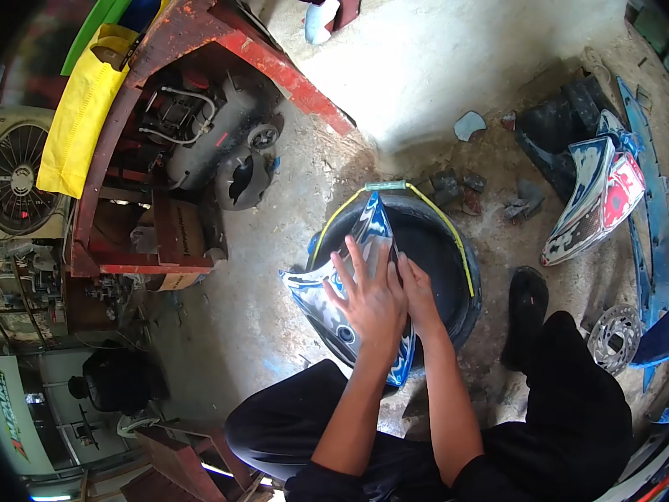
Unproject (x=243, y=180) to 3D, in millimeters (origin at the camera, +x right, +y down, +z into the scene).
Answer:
(-366, -286, 967)

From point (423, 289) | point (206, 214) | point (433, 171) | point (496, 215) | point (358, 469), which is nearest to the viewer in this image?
point (358, 469)

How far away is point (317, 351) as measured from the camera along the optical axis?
0.820m

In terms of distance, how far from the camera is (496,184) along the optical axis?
1.800 feet

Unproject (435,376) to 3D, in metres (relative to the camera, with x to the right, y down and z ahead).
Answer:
(0.152, 0.189, 0.335)

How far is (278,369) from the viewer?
898mm

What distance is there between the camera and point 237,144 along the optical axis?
858 mm

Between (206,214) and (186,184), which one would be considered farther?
(206,214)

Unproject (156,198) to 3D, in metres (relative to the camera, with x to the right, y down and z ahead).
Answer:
(-0.710, -0.214, 0.830)

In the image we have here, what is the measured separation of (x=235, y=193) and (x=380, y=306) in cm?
84.1

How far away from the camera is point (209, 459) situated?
3.744 feet

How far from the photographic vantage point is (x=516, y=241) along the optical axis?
1.729 ft

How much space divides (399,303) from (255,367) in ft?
2.748

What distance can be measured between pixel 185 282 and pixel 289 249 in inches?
19.58

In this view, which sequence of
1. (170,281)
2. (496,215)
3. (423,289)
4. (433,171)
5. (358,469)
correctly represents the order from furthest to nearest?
(170,281) → (433,171) → (496,215) → (423,289) → (358,469)

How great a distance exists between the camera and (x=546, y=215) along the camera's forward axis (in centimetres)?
48.6

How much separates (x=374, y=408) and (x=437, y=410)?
0.108m

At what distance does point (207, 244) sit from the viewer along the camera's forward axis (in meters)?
1.049

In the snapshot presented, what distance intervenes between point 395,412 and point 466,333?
1.576 feet

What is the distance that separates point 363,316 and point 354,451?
198 millimetres

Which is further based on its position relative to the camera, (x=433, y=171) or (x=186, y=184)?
(x=186, y=184)

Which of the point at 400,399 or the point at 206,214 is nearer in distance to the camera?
the point at 400,399

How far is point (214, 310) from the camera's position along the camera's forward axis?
42.11 inches
